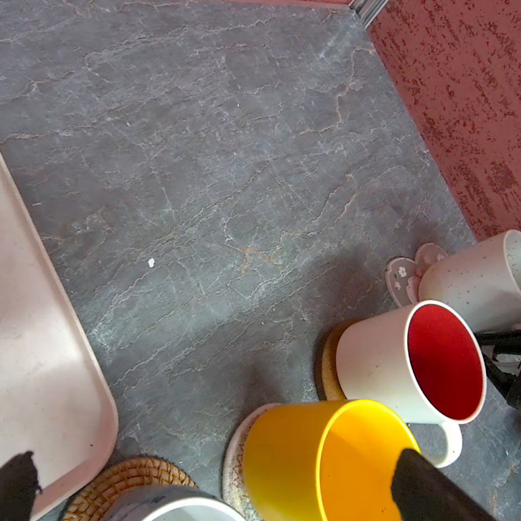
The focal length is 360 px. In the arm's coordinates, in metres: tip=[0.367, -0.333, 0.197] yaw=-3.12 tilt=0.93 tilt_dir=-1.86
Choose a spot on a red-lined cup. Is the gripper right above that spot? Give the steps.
Red-lined cup: pixel (439, 371)
Going straight down, the gripper lands at: (114, 449)
Offset right in the picture ≈ 0.257 m
Offset up in the picture ≈ 0.050 m
Picture right, in the arm's axes = (cos(yaw), sin(yaw)) = (cos(-3.12), sin(-3.12)) = (-1.000, -0.022)
Picture up, in the arm's axes = (-sin(yaw), cos(yaw)) = (0.022, -1.000)
Move = offset right × picture right + offset up × picture up = 0.257 × (-1.000, -0.022) + 0.050 × (0.022, -1.000) = (-0.256, -0.056) m
Target = tip + move = (0.367, -0.333) + (-0.256, -0.056) = (0.111, -0.389) m
Length of the move = √((-0.256)² + (-0.056)²) = 0.262 m
Lined up (within 0.02 m)? 0.262 ≥ 0.02, so no
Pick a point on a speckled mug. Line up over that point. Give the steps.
Speckled mug: pixel (496, 282)
Going straight down, the gripper lands at: (114, 449)
Offset right in the picture ≈ 0.318 m
Offset up in the picture ≈ 0.124 m
Picture right, in the arm's axes = (cos(yaw), sin(yaw)) = (cos(-3.12), sin(-3.12)) = (-1.000, -0.022)
Picture up, in the arm's axes = (-sin(yaw), cos(yaw)) = (0.022, -1.000)
Move = offset right × picture right + offset up × picture up = 0.318 × (-1.000, -0.022) + 0.124 × (0.022, -1.000) = (-0.315, -0.131) m
Target = tip + move = (0.367, -0.333) + (-0.315, -0.131) = (0.052, -0.464) m
Length of the move = √((-0.315)² + (-0.131)²) = 0.341 m
Lined up to begin with (within 0.02 m)? 0.341 ≥ 0.02, so no
